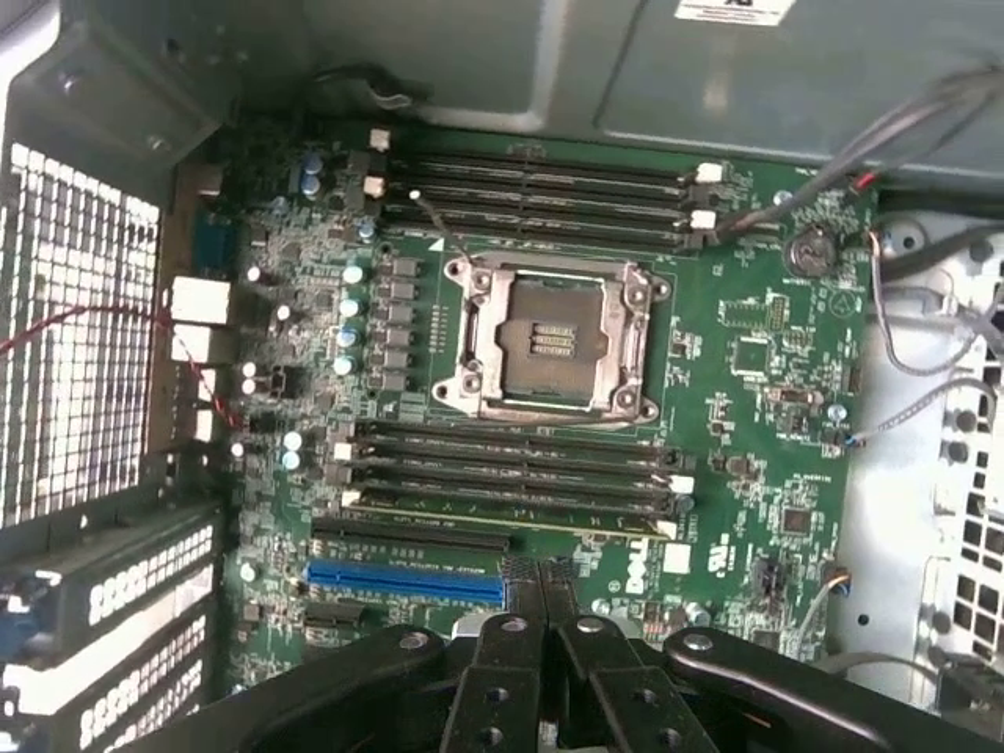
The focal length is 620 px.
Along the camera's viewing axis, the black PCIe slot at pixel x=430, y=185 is 28.3 centimetres out.
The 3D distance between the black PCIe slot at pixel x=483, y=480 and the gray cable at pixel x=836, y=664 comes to 19.3 centimetres.
